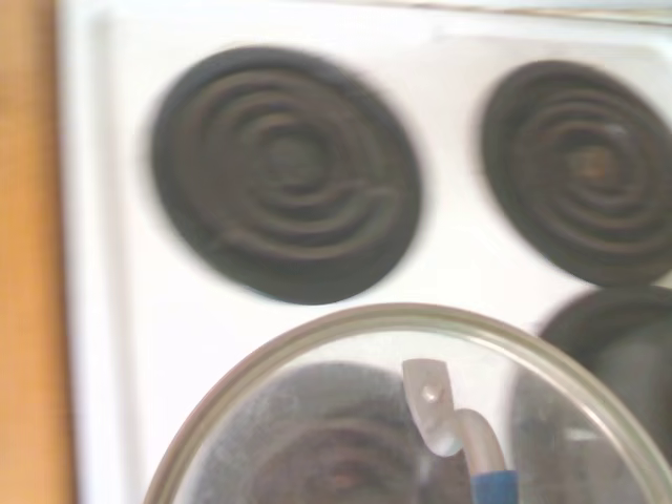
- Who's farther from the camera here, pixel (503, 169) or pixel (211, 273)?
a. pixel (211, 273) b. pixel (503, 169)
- b
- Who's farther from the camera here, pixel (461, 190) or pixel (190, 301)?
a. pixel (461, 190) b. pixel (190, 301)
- a
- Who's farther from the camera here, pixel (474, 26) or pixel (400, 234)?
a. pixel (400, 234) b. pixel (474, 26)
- b
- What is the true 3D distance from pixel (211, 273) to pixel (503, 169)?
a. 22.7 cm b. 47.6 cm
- a
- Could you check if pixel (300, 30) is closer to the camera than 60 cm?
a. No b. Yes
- b
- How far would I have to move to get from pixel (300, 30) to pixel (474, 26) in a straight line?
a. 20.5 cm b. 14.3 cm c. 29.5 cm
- b
